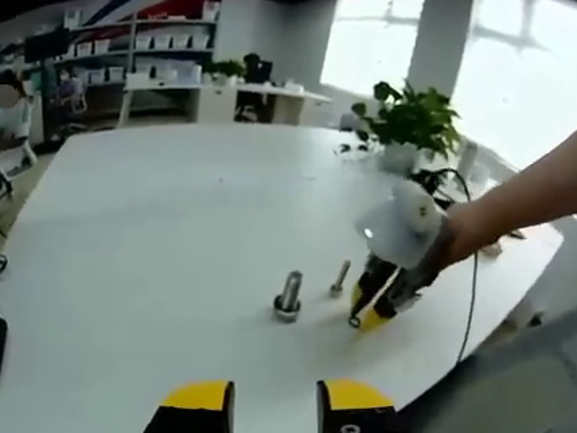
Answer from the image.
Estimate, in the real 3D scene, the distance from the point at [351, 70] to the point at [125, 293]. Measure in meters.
approximately 4.353 m
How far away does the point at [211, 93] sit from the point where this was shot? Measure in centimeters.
approximately 282.0 cm
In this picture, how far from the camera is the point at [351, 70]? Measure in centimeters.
approximately 382.4 cm
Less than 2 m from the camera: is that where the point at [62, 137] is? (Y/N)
N
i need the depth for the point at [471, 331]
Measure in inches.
approximately 15.0 in
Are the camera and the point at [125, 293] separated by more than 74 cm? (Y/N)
N
